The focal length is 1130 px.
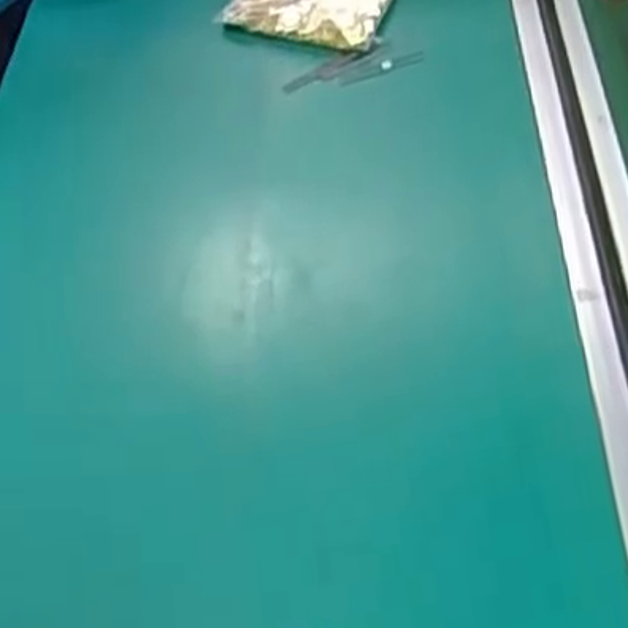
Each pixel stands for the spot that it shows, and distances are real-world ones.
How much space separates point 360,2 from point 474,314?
235mm

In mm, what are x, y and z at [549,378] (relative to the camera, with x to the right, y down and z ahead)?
(163, 44, 809)

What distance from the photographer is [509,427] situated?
828 millimetres

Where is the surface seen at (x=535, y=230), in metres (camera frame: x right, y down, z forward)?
(0.143, -0.055, 0.753)

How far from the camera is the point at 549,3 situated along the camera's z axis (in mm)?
676

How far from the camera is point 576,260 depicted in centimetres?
52.7

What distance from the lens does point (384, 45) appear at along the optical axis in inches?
26.74

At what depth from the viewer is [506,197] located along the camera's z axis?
0.737m

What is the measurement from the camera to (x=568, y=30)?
65.6 centimetres

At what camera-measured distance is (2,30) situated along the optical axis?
782 mm

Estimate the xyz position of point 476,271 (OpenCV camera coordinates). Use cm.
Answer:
(10.9, -2.9, 77.8)

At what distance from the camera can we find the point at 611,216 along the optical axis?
1.842 feet

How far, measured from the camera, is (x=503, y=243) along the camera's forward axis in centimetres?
75.9
